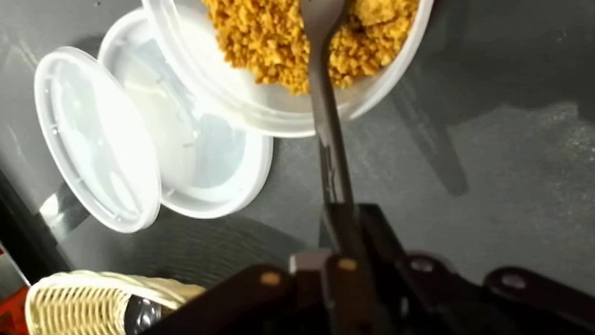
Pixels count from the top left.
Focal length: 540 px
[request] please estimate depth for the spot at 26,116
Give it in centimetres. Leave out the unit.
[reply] 37.8
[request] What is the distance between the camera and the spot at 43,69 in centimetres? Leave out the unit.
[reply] 32.2
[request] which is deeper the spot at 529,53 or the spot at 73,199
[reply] spot at 73,199
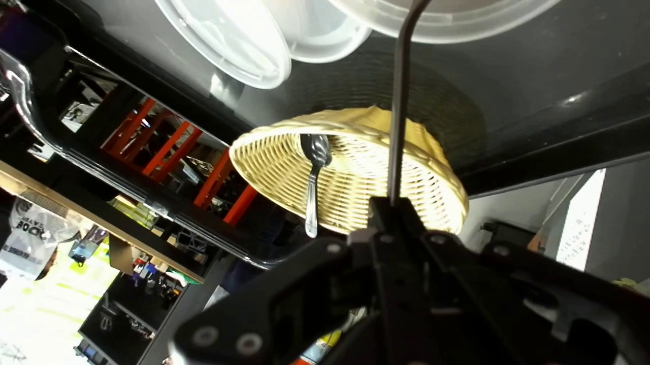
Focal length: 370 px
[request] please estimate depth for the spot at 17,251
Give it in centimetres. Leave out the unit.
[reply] 161.2
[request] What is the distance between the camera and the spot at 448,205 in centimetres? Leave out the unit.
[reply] 27.2
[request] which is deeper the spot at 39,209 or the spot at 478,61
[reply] spot at 39,209
